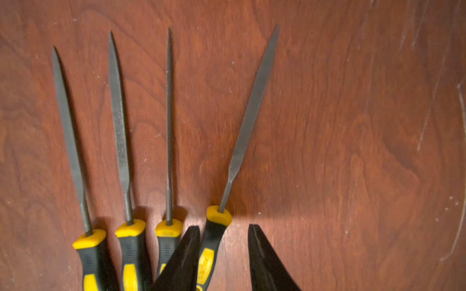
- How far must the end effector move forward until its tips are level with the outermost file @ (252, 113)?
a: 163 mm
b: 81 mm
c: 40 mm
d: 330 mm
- c
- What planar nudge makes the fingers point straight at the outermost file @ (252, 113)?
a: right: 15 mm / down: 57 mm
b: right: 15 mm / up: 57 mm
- b
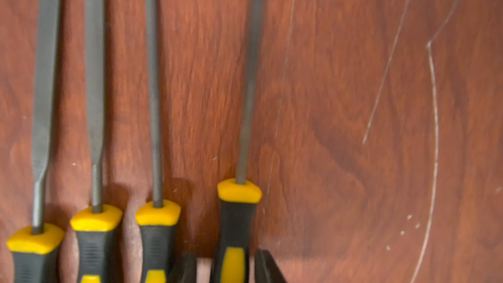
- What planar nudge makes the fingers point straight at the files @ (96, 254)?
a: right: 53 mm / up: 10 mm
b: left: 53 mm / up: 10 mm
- b
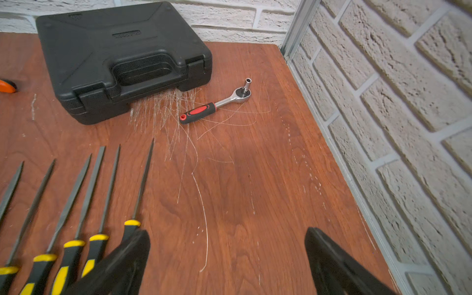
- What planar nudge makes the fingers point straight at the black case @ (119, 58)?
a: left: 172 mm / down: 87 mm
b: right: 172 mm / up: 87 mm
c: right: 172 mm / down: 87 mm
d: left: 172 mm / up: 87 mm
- d
